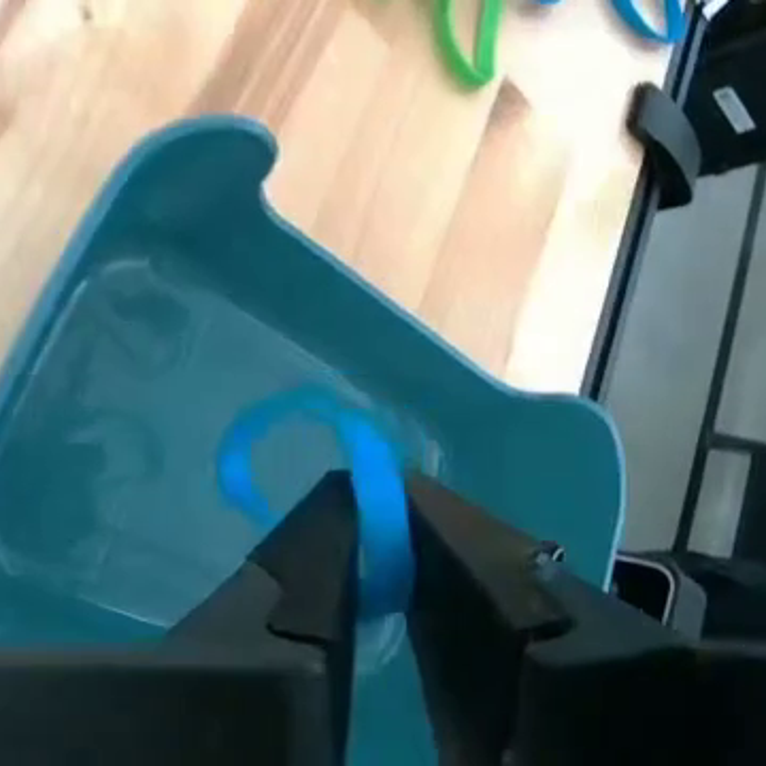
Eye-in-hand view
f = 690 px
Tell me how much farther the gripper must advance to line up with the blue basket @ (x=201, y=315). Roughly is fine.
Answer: 3 inches.
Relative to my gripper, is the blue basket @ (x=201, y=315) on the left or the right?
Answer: Left.
